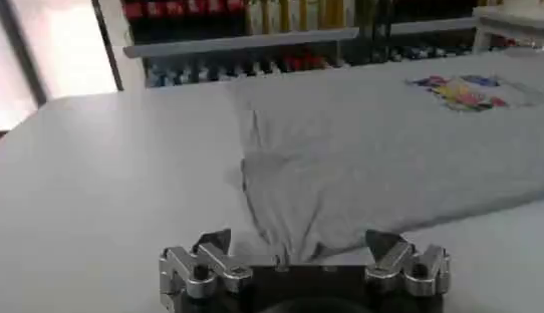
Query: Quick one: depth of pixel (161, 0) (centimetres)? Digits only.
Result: 115.5
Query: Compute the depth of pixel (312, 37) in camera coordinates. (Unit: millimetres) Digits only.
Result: 1262
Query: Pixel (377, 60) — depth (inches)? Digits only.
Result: 49.2
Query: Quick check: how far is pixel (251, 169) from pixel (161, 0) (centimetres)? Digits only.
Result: 107.3
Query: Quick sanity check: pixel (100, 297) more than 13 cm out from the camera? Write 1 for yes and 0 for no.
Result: 1
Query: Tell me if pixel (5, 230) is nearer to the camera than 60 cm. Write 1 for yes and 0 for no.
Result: 1
